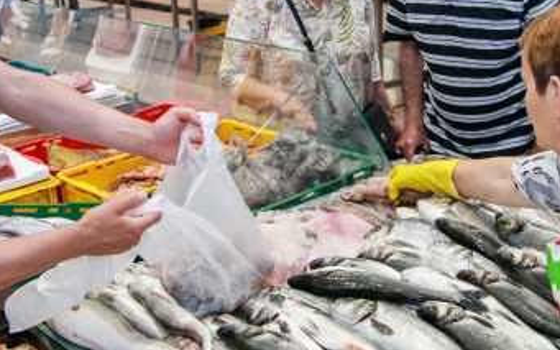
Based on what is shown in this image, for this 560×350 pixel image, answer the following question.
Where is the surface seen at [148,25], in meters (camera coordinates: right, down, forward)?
(-0.57, -0.65, 4.00)

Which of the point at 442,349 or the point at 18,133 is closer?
the point at 442,349

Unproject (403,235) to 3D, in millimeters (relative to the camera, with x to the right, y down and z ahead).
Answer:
(312, 152, 2349)

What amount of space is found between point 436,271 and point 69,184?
1.54 metres

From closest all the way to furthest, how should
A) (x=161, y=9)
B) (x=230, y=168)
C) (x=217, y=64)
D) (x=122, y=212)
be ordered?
(x=122, y=212), (x=230, y=168), (x=217, y=64), (x=161, y=9)

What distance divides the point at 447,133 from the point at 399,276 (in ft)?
4.64

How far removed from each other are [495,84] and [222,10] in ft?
24.9

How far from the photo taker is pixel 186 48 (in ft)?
12.1

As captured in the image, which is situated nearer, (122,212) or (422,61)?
(122,212)

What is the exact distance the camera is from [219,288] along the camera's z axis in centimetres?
213

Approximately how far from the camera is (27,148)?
11.6 ft

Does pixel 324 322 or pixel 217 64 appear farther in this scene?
pixel 217 64

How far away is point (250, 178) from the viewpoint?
9.09ft

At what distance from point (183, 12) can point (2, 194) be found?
7.78 metres

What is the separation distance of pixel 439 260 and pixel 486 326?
320 mm

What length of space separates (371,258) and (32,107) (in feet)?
3.10

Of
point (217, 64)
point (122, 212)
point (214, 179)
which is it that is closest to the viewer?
point (122, 212)

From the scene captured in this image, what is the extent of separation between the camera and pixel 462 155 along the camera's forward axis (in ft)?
11.2

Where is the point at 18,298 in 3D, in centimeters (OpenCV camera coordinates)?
(-55, 26, 201)

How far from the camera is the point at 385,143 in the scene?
339 cm

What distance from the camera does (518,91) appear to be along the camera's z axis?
3290 mm

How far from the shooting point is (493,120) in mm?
3318

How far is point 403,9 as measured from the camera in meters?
3.41
